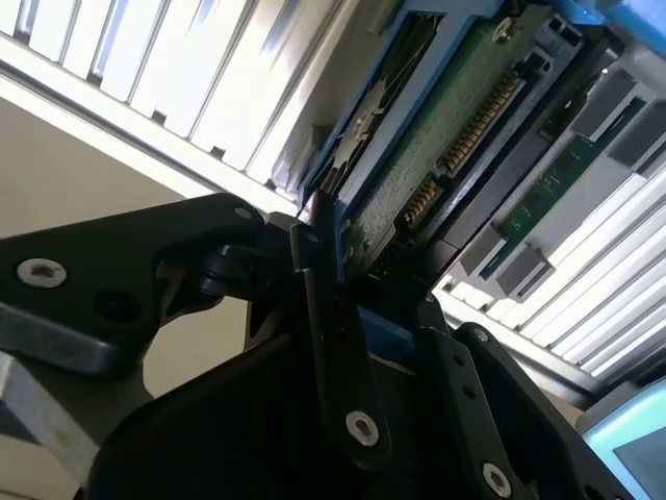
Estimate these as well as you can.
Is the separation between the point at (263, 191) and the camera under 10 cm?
No

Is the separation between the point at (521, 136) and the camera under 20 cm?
Yes

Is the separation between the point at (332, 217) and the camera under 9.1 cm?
No

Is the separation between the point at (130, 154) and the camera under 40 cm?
Yes

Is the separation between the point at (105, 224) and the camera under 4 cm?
No

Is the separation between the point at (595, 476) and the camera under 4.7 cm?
No

